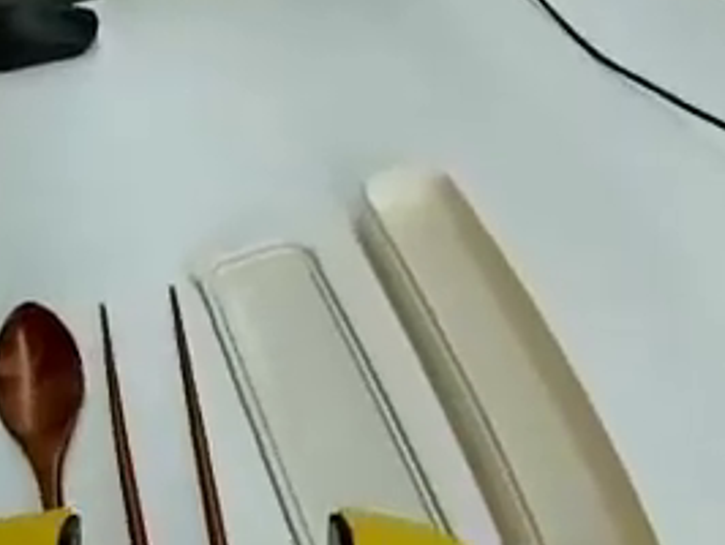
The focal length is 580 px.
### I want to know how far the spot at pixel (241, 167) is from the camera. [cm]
approx. 31.1 cm

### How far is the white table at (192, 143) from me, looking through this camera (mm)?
approx. 318 mm

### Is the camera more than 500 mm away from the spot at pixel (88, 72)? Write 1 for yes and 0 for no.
0

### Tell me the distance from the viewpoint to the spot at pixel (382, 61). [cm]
approx. 40.9 cm

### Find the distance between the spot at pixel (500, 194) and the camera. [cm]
approx. 33.5 cm

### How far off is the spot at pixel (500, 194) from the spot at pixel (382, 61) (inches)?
approx. 5.7 in

